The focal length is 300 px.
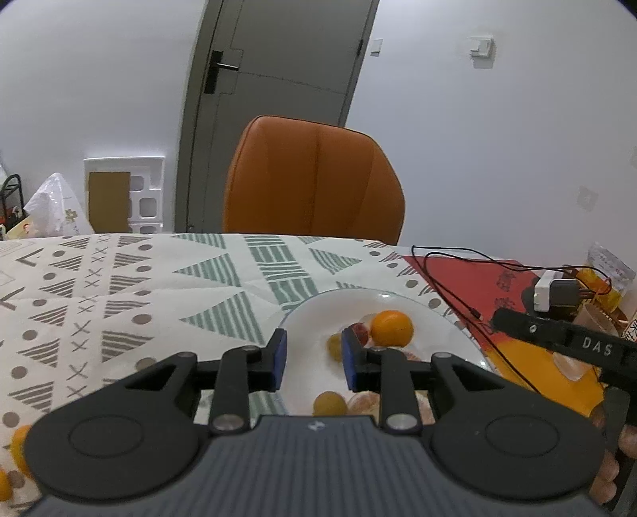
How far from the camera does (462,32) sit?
755mm

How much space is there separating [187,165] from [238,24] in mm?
796

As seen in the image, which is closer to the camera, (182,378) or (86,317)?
(182,378)

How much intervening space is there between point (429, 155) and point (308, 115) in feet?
2.503

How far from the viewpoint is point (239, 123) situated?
4.500ft

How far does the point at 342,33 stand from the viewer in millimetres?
1244

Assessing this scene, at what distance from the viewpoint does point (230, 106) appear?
129.9 centimetres

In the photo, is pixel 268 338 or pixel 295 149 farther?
pixel 295 149

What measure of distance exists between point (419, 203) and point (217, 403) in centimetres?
116.9

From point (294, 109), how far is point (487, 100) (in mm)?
1009

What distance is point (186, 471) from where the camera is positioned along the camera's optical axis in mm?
42

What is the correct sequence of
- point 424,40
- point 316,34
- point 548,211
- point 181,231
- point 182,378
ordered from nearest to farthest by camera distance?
point 182,378 < point 548,211 < point 424,40 < point 316,34 < point 181,231

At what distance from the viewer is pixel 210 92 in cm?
121.8

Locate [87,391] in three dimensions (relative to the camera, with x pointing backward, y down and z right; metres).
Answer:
(-0.158, 0.094, -0.172)

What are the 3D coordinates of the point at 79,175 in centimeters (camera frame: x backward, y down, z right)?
(-114.1, -47.7, -124.9)

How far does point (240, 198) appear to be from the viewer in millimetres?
549

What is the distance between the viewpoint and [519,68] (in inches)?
23.60

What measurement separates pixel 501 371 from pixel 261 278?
319 millimetres

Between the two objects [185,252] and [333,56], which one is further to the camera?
[333,56]

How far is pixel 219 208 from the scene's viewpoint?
1.589 metres

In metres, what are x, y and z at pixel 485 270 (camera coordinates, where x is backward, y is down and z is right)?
(-0.550, 0.010, 0.355)

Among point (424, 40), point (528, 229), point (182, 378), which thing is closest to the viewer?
point (182, 378)

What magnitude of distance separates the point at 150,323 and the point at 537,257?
2.929 ft
